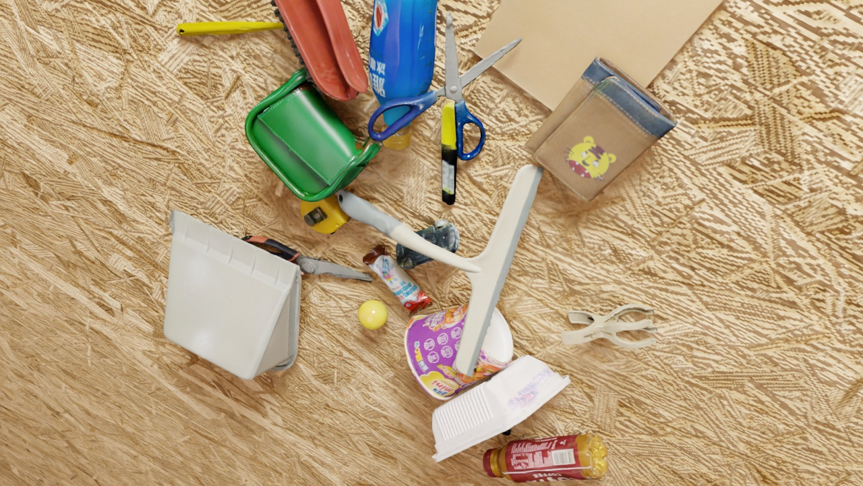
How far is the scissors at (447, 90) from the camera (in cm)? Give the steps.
Edge pixels: (370, 135), (521, 39)
Real size parallel to the image plane ≈ 17.1 cm
Size in pixels = sqrt((521 - 370)^2 + (135 - 39)^2) = 179 px
Focal length ≈ 620 px
Depth = focal length * real size / size in pixels = 620 * 17.1 / 179 = 59.2 cm
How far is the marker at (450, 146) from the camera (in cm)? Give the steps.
Edge pixels: (448, 100), (450, 205)
Real size parallel to the image plane ≈ 11.2 cm
Size in pixels = sqrt((450 - 448)^2 + (205 - 100)^2) = 105 px
Depth = focal length * real size / size in pixels = 620 * 11.2 / 105 = 66.1 cm
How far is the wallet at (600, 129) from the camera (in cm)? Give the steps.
Edge pixels: (640, 85), (562, 182)
Real size parallel to the image plane ≈ 11.3 cm
Size in pixels = sqrt((640 - 562)^2 + (182 - 85)^2) = 124 px
Depth = focal length * real size / size in pixels = 620 * 11.3 / 124 = 56.5 cm
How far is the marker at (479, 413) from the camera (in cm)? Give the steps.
Edge pixels: (436, 426), (513, 426)
Real size parallel to the image plane ≈ 11.0 cm
Size in pixels = 513 - 436 = 77 px
Depth = focal length * real size / size in pixels = 620 * 11.0 / 77 = 88.6 cm
